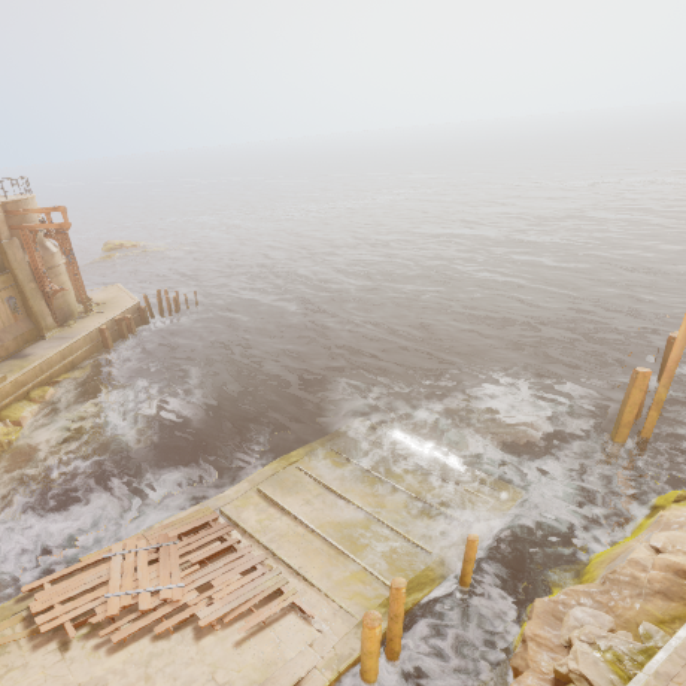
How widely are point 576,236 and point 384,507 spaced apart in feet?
147

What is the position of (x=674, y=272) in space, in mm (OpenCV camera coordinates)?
(24072, -4926, 37844)

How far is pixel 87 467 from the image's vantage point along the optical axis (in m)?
17.4

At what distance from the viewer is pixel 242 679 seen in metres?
9.00

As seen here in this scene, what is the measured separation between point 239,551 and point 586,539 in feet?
33.6

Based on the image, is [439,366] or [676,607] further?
[439,366]

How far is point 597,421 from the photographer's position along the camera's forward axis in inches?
790

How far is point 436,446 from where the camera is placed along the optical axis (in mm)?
17904

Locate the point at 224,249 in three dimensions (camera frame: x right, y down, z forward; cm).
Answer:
(-1416, -1080, 5681)

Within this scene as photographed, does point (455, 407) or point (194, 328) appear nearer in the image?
point (455, 407)

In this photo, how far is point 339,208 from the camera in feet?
266

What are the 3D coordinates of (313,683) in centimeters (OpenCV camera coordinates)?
(-60, 703, 913)

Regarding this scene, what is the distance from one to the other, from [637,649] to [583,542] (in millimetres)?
5867

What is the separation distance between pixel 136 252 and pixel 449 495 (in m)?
49.9

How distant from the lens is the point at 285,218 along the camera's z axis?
247ft

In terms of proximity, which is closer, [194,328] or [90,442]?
[90,442]

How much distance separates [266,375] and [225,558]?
13968 millimetres

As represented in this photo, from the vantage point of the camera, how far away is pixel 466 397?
21.7m

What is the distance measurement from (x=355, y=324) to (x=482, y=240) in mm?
25658

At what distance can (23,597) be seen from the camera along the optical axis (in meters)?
10.3

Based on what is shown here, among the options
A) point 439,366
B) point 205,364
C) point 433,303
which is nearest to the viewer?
point 439,366

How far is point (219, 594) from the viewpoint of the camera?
10871 mm

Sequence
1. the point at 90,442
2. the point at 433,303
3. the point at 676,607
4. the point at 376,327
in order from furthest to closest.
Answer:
the point at 433,303 → the point at 376,327 → the point at 90,442 → the point at 676,607
